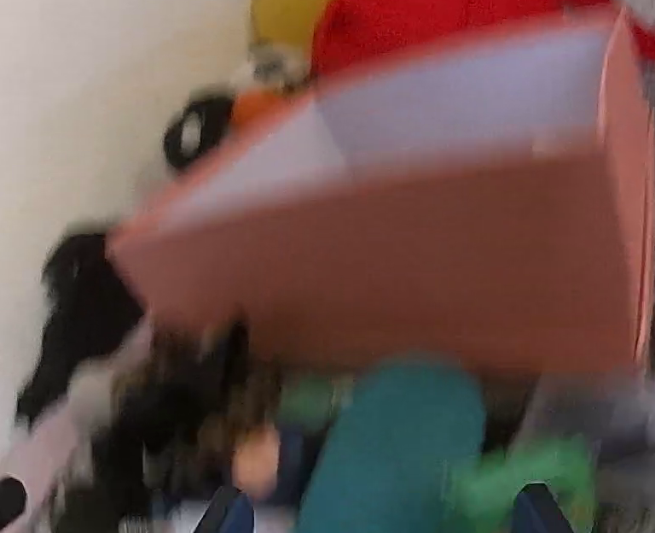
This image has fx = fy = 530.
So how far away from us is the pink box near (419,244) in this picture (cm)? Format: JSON {"result_cm": 22.8}
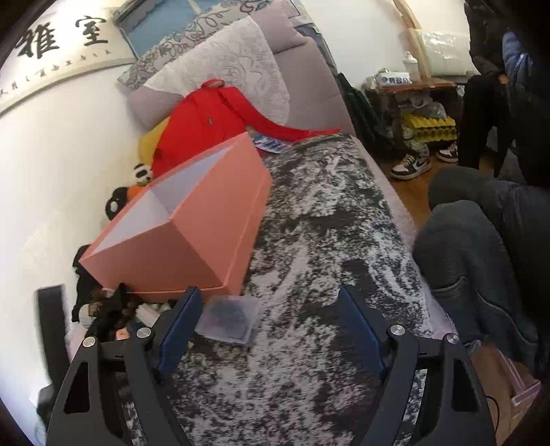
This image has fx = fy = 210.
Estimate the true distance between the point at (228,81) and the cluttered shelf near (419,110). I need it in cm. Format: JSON {"result_cm": 107.0}
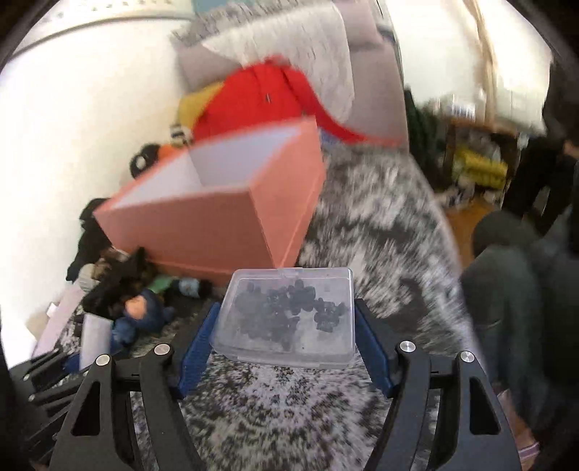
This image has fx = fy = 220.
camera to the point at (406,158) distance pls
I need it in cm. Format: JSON {"result_cm": 52.6}
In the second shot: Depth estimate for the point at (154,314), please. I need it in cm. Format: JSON {"result_cm": 25.8}
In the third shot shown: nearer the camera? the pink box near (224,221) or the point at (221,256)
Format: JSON {"result": "pink box near (224,221)"}
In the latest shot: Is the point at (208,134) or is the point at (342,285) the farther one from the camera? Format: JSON {"result": "point at (208,134)"}
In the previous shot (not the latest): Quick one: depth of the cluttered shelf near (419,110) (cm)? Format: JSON {"result_cm": 85.7}
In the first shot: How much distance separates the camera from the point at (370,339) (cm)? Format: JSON {"result_cm": 28.3}
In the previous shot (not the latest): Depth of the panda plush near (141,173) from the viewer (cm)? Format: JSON {"result_cm": 68.5}
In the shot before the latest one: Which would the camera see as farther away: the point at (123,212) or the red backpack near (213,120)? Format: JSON {"result": "red backpack near (213,120)"}
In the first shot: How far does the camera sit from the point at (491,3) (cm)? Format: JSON {"result_cm": 59.0}
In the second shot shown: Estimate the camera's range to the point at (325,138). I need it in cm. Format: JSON {"result_cm": 60.9}
